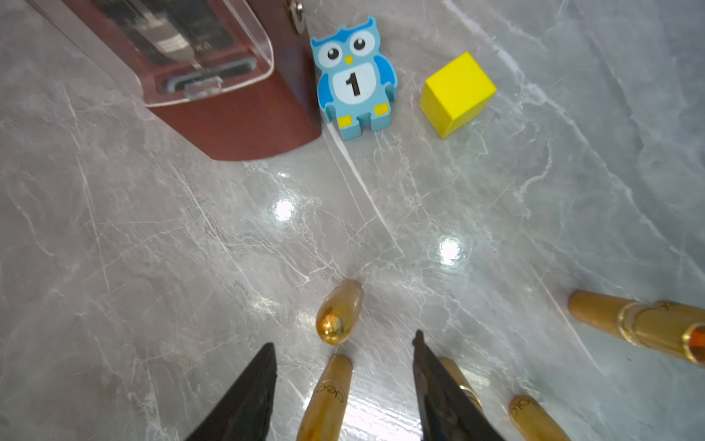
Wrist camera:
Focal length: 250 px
Question: How far from the camera would you say the point at x=585, y=357 is? Reply in plain English.
Answer: I'd estimate 14.8 cm.

Question: How far from the camera would you say the point at x=543, y=111 is? Reply in plain English.
Answer: I'd estimate 16.5 cm.

Question: How far from the camera would you say the point at x=166, y=138 is? Reply in plain English.
Answer: I'd estimate 20.8 cm.

Question: How far from the camera would you say the point at x=441, y=383 is? Reply in plain English.
Answer: I'd estimate 7.3 cm.

Question: How far from the camera would you say the point at x=61, y=217 is? Reply in plain English.
Answer: I'd estimate 21.7 cm.

Question: How far from the camera would you say the point at x=187, y=320 is? Reply in plain English.
Answer: I'd estimate 18.9 cm.

